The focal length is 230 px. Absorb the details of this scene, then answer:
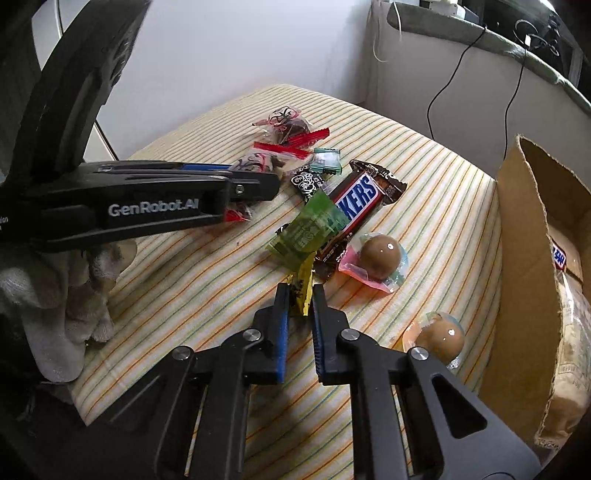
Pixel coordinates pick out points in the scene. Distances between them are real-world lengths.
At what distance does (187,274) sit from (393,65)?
60.5 centimetres

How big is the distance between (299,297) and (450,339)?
0.087m

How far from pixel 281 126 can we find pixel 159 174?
0.138 metres

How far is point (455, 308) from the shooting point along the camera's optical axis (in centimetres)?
11.2

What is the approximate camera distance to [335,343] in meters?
0.076

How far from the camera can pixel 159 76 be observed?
0.215 metres

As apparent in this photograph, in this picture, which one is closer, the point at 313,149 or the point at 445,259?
the point at 445,259

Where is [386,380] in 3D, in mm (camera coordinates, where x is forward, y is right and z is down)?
(53, 26, 43)

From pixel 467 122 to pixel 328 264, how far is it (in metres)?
0.504

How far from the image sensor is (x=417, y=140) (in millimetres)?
213

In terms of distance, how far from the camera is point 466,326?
0.105m

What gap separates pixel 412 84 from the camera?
0.407m

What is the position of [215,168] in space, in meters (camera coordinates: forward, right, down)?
(0.149, -0.058, -0.046)

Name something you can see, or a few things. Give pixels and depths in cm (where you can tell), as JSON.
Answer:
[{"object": "crumpled yellow candy wrapper", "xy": [302, 286], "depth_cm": 11.7}, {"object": "brown cardboard box", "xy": [525, 259]}]

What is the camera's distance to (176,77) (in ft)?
0.771

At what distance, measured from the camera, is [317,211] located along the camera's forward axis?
0.414 feet

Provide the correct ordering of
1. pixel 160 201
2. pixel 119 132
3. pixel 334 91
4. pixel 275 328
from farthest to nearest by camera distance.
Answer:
pixel 334 91 → pixel 119 132 → pixel 275 328 → pixel 160 201
